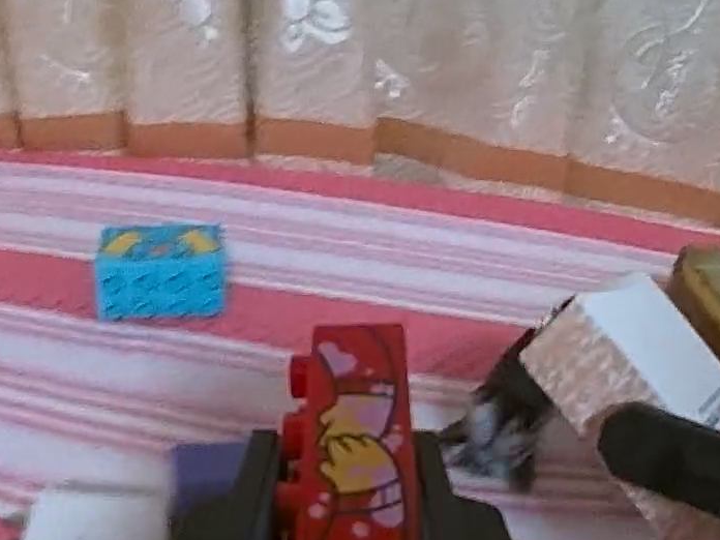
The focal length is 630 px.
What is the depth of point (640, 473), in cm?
12.9
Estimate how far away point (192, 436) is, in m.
0.246
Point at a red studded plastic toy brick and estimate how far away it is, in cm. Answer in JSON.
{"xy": [351, 473], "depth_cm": 10.0}
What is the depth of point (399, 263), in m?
0.377
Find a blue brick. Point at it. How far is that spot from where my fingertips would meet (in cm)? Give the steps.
Where the fingertips would meet: pixel (340, 456), depth ≈ 13.1 cm
Blue brick: pixel (150, 268), depth ≈ 29.1 cm
Ahead = object depth − fingertip depth = 29.1 − 13.1 = 16.0 cm
Right of the fingertips ≈ -9.1 cm
Down from the fingertips ≈ -4.6 cm
Distance = √(ahead² + right² + down²) = √(16.0² + (-9.1)² + (-4.6)²) = 19.0 cm
